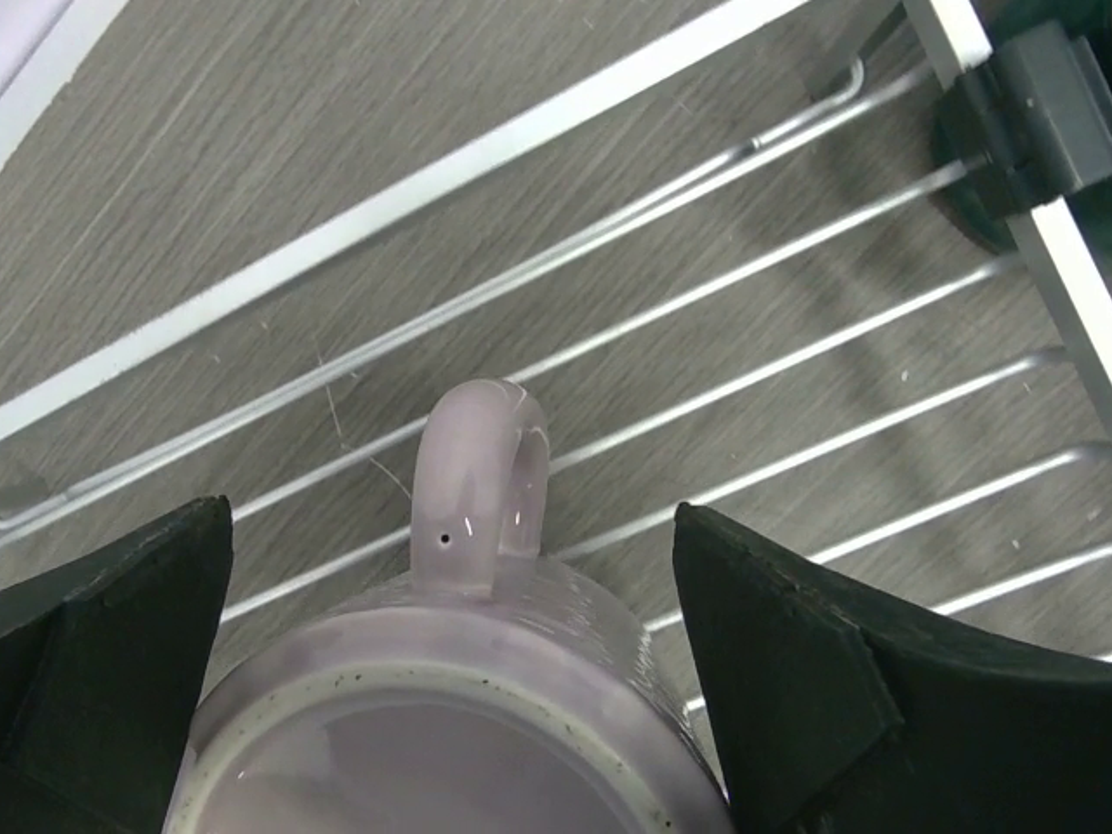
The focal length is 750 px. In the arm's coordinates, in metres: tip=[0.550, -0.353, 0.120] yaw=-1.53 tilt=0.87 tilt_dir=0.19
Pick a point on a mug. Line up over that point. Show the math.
Mug: pixel (461, 708)
Where the gripper would land: (451, 511)
Gap right in the image ≈ 0.011 m
Gap up in the image ≈ -0.018 m
Image right, in the arm's axes = (cos(yaw), sin(yaw)) = (cos(-1.53), sin(-1.53)) = (0.041, -0.999)
Image up, in the arm's axes = (-sin(yaw), cos(yaw)) = (0.999, 0.041)
Move = gap right * image right + gap up * image up = 0.011 * (0.041, -0.999) + (-0.018) * (0.999, 0.041) = (-0.018, -0.012) m
Goal = tip + move = (0.550, -0.353) + (-0.018, -0.012) = (0.532, -0.365) m
Length of the move = sqrt((-0.018)^2 + (-0.012)^2) = 0.022 m
Already lined up (within 0.02 m)? 0.022 >= 0.02, so no
